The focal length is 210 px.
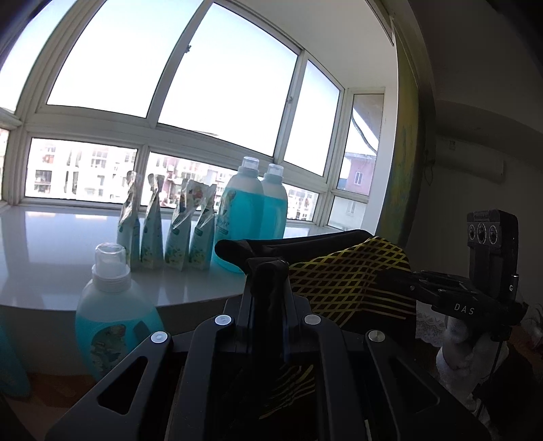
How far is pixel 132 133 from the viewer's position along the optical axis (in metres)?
0.76

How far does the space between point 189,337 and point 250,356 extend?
0.03 metres

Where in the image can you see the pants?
(346, 275)

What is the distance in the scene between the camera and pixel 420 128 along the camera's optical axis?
1.47 metres

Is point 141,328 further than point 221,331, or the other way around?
point 141,328

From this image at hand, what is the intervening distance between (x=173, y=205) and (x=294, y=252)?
101.7 centimetres

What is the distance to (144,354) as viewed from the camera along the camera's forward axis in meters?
0.06

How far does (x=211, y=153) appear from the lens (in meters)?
1.08

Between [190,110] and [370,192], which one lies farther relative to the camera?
[370,192]

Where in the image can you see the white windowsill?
(51,258)

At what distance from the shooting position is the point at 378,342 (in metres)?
0.06

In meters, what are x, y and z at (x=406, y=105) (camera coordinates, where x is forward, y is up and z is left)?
(0.902, 0.724, -0.843)

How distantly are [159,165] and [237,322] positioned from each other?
1065 millimetres

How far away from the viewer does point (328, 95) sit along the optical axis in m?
1.60

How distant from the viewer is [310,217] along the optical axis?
195.2 centimetres

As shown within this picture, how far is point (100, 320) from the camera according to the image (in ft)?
0.61

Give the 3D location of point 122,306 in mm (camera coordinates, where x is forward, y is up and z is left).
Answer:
(212, -109, 193)

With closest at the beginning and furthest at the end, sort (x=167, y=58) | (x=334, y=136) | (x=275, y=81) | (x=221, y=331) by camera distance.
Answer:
(x=221, y=331), (x=167, y=58), (x=275, y=81), (x=334, y=136)

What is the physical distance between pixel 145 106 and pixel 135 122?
101 mm
